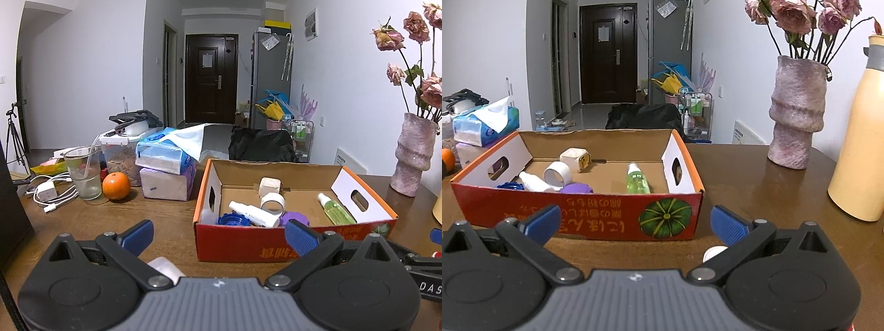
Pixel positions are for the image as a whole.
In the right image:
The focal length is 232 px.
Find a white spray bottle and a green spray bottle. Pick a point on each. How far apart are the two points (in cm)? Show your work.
White spray bottle: at (533, 182), depth ≈ 33.6 cm
Green spray bottle: at (637, 179), depth ≈ 33.8 cm
Gap in the image plane ≈ 16.3 cm
Depth gap = 33.8 − 33.6 = 0.2 cm
Straight-line distance = √(gap in the image plane² + depth gap²) = √(16.3² + 0.2²) = 16.3 cm
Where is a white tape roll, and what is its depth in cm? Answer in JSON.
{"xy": [558, 173], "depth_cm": 34.3}
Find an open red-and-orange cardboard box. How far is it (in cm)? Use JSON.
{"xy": [580, 211], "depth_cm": 24.3}
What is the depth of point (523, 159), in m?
0.43
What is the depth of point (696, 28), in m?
2.38
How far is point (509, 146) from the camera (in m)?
0.40
